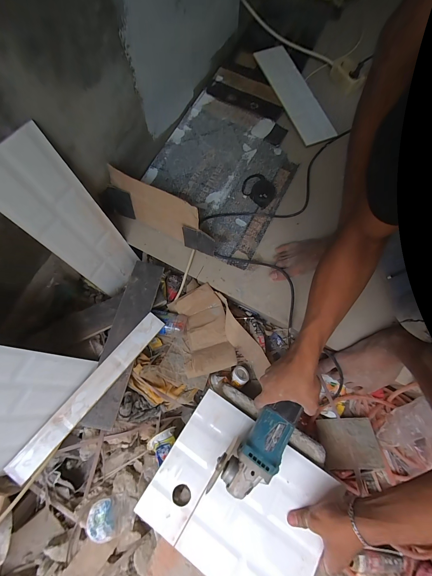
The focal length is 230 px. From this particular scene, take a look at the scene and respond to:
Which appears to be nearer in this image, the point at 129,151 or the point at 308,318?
the point at 308,318

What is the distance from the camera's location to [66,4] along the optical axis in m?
0.303

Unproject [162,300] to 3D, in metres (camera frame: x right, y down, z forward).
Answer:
(-0.143, 0.034, 0.620)

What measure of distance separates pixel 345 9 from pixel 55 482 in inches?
69.97

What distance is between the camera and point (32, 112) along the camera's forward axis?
0.344 metres

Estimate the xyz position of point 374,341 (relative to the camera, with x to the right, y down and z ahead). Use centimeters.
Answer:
(35.4, 12.0, 51.4)

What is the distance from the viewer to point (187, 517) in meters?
0.425

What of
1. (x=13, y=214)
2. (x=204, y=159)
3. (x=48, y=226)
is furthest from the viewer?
(x=204, y=159)

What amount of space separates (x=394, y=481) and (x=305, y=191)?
2.460ft

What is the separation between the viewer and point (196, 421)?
18.73 inches

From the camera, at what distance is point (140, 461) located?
529mm

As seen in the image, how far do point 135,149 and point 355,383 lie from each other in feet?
2.602

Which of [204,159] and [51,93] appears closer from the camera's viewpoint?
[51,93]

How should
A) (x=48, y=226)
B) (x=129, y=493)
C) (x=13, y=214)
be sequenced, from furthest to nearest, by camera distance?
1. (x=129, y=493)
2. (x=48, y=226)
3. (x=13, y=214)

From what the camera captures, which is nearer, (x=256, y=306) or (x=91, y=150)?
(x=91, y=150)

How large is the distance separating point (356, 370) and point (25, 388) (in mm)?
684

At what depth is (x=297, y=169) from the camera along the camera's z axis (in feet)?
2.274

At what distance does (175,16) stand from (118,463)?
113.4 centimetres

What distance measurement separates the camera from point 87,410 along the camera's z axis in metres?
0.491

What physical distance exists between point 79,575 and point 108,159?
850 millimetres

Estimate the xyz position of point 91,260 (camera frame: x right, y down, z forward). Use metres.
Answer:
(-0.292, -0.064, 0.540)

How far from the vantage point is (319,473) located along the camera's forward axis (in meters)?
0.444

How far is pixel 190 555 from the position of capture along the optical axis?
1.340 ft
